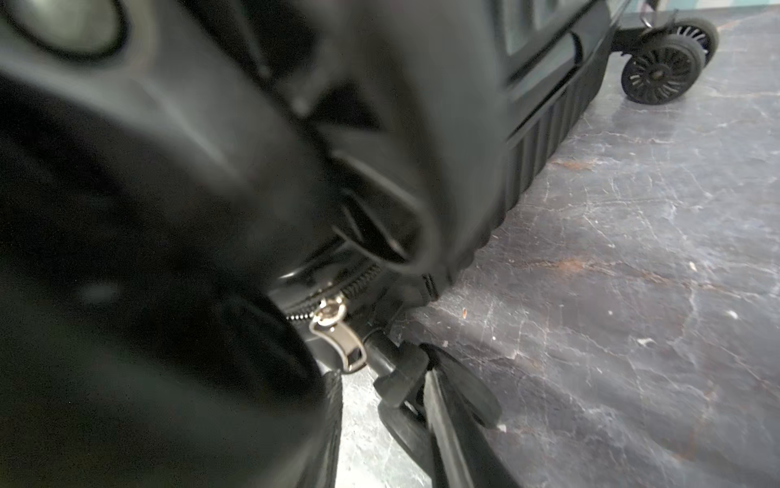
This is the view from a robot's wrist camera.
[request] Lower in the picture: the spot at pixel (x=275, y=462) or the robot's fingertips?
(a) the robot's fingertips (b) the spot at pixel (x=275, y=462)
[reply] (b)
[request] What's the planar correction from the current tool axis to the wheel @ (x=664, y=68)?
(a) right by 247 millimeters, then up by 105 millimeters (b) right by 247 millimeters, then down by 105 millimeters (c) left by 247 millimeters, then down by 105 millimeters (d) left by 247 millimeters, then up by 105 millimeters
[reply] (a)
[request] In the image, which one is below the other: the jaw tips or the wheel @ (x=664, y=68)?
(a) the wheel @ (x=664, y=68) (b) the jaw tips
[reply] (b)
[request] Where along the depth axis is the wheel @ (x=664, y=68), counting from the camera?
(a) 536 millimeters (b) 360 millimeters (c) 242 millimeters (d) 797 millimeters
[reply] (c)
